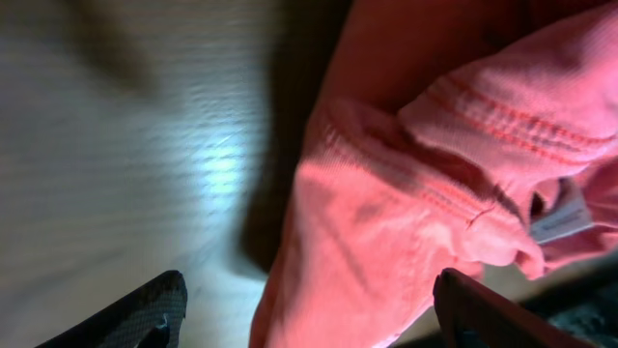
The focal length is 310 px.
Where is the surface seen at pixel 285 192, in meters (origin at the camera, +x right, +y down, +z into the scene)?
(-0.015, 0.010, 0.177)

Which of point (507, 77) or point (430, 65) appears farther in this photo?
point (430, 65)

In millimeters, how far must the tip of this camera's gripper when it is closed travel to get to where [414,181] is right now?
51

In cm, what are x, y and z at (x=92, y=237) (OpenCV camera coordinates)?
(-10.8, 3.1, 15.3)

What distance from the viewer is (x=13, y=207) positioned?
0.135 meters

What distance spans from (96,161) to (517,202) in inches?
6.82

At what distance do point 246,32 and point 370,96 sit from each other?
58 mm

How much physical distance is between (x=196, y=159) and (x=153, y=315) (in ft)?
0.286

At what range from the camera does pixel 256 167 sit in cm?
16.4

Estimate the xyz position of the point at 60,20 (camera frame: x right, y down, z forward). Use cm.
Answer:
(-8.9, -5.4, 11.0)

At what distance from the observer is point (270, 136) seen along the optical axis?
0.157 meters

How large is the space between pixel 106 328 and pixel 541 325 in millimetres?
85

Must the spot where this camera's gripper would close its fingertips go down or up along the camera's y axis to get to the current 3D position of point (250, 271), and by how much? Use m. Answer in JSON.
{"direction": "down", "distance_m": 0.028}

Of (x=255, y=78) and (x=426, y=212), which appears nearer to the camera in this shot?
(x=426, y=212)

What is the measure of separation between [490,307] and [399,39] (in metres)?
0.107

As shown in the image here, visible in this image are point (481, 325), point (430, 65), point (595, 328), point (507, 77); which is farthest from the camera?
point (595, 328)

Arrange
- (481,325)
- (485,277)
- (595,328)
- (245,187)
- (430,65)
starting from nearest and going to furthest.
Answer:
(481,325) < (430,65) < (245,187) < (485,277) < (595,328)

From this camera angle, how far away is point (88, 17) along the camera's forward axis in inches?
4.39

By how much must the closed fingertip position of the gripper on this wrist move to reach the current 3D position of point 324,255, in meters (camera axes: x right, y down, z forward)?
(0.007, 0.000, 0.035)

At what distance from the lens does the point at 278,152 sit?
16.3 cm

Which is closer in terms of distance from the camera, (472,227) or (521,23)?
(472,227)

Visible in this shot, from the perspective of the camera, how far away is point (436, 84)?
11.0 centimetres

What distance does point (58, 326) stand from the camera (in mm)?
173

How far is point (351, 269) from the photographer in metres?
0.131

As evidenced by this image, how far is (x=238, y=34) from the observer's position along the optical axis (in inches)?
5.11

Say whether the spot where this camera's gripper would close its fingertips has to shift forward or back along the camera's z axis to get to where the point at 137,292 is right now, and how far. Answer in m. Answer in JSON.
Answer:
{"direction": "back", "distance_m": 0.021}

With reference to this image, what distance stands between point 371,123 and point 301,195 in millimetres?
39
